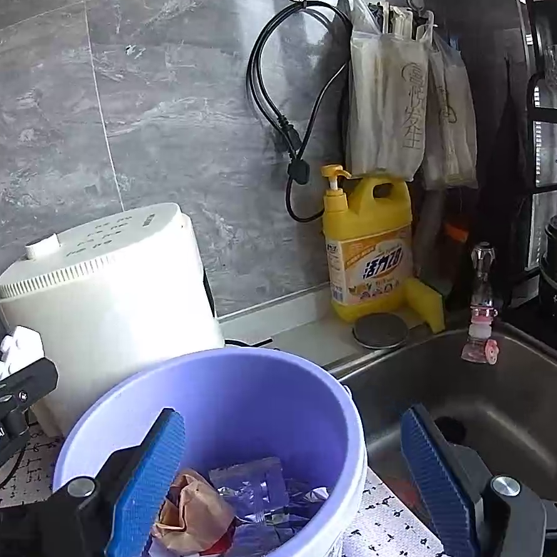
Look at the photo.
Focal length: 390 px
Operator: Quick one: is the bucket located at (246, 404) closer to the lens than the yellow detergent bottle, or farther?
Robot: Closer.
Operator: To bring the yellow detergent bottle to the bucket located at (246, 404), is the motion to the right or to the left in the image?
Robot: Left.
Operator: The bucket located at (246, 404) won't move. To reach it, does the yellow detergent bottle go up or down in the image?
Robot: Down.
